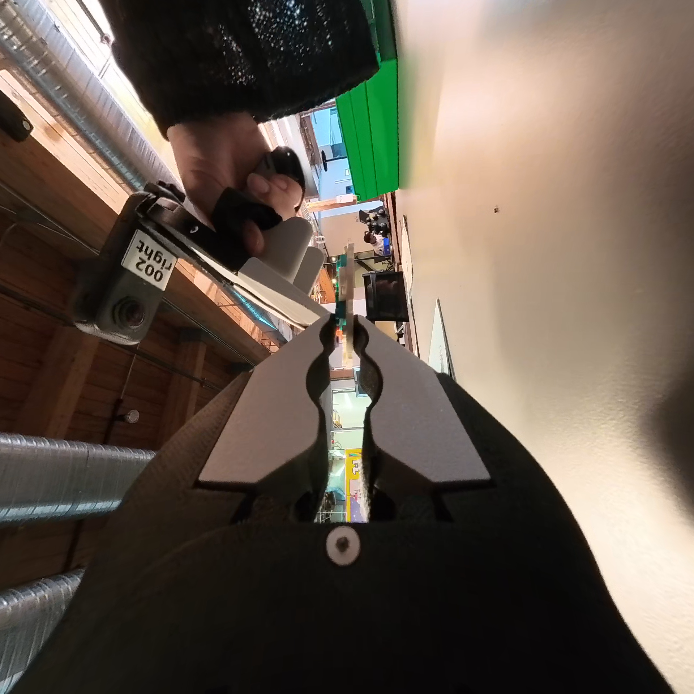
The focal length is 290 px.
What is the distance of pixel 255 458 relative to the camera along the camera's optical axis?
69mm

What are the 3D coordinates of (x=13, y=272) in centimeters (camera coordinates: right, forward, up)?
(-241.3, 210.7, 53.7)

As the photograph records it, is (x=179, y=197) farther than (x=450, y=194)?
Yes

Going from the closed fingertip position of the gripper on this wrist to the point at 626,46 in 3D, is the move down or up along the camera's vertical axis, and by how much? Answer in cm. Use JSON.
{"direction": "up", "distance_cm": 4.3}

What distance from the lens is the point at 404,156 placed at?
0.487 m

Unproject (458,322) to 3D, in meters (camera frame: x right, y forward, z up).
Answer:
(0.084, 0.220, 0.018)

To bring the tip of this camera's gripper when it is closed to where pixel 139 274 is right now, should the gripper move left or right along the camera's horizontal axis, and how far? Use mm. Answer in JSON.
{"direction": "left", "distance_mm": 153}

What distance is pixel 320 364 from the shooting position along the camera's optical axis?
101 mm

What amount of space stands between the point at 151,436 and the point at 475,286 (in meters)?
3.826

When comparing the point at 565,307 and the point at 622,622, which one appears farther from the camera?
the point at 565,307

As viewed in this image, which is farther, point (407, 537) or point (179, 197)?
point (179, 197)

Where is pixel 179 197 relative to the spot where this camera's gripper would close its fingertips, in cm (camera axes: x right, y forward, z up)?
(-13.2, 7.7, 10.3)

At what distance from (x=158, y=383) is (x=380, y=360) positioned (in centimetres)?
387.0

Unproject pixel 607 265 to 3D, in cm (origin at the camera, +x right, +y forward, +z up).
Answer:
(5.9, 6.6, 1.9)

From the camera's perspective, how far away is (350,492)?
44.1 cm

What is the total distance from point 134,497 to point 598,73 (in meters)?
0.135

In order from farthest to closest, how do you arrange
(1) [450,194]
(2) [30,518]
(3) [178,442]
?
(2) [30,518] > (1) [450,194] > (3) [178,442]

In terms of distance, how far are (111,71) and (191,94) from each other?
3809 mm

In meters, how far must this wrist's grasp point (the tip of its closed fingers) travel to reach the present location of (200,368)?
3.853

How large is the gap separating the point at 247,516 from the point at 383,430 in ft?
0.119

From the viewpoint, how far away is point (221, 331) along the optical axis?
3774 millimetres

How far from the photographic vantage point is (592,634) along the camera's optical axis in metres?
0.043

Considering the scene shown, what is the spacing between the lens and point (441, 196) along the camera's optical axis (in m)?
0.237

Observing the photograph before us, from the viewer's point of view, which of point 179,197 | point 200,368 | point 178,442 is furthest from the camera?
point 200,368

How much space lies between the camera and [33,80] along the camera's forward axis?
1715 mm

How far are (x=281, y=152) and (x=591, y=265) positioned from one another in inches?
8.44

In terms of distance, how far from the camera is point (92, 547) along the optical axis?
8.084 feet
